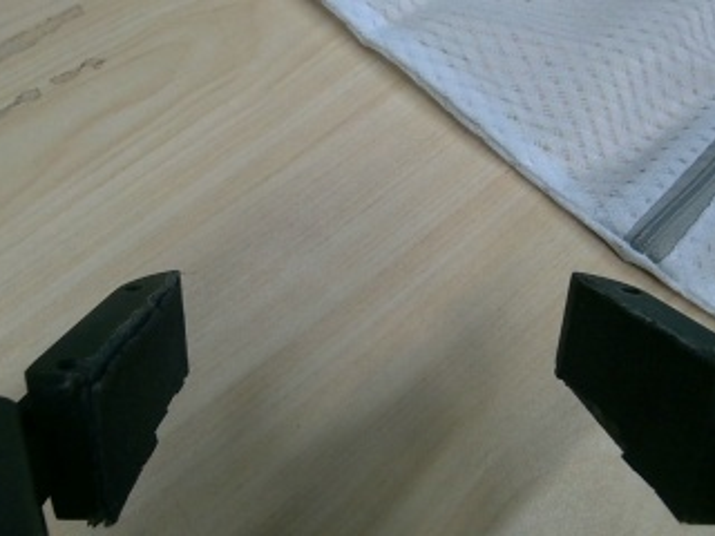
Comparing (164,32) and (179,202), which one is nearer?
(179,202)

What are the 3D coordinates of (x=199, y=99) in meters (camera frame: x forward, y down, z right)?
(0.162, -0.057, -0.054)

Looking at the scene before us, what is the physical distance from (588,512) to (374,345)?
67mm

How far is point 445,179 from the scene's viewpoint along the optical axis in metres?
0.157

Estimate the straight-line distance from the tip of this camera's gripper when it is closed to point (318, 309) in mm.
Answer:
28

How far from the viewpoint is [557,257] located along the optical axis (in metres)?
0.150

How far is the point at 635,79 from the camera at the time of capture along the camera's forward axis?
0.573 feet

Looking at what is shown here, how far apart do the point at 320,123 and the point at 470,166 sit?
51 mm

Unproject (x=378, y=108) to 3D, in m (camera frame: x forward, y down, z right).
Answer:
(0.166, -0.054, 0.007)

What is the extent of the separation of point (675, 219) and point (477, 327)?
0.247ft

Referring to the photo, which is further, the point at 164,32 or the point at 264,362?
the point at 164,32

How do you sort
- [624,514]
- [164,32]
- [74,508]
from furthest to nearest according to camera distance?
[164,32] → [624,514] → [74,508]

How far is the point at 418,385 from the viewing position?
13.2cm

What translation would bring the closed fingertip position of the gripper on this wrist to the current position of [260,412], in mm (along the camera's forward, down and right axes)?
(12, 30, -29)

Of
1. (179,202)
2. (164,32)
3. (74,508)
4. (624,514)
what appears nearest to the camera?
(74,508)

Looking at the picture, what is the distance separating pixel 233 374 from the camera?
0.423ft

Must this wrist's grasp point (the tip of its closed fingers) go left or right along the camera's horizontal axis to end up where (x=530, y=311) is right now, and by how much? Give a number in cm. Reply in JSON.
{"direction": "right", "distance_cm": 4.6}

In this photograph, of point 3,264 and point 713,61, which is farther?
point 713,61

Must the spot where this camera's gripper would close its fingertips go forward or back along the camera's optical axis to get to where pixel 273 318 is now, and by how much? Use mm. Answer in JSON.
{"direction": "forward", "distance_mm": 22}

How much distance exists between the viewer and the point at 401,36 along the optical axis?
0.179 metres

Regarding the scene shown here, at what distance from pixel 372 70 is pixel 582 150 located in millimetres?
76

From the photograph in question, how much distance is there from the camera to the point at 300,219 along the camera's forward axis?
0.148 m

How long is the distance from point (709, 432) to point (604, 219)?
0.323 ft

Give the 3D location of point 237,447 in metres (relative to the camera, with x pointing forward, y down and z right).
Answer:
(0.122, 0.046, -0.031)

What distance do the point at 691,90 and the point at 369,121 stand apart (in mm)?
114

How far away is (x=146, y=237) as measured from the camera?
142 mm

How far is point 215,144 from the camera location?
156mm
